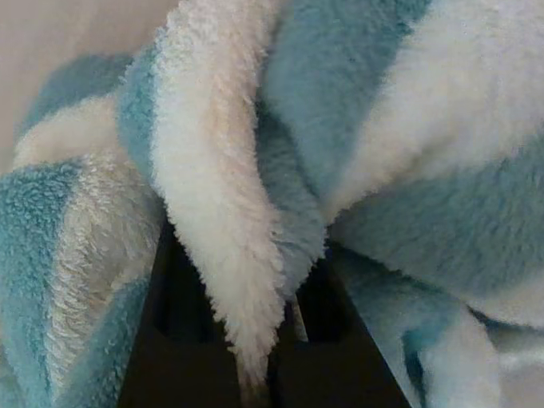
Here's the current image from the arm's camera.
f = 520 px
### Guess how far the spot at pixel x=375, y=362 is from the lens.
Approx. 8.0 centimeters

### Identify whichever of the spot at pixel x=327, y=303 and the spot at pixel x=154, y=382 lies farther from the camera.
The spot at pixel x=327, y=303

### I'm wondering how far the spot at pixel x=375, y=362 is from the spot at pixel x=319, y=362.
Approx. 0.8 centimeters

### Give me the range from the camera to the spot at pixel x=319, y=362.
Approx. 8.0 centimeters

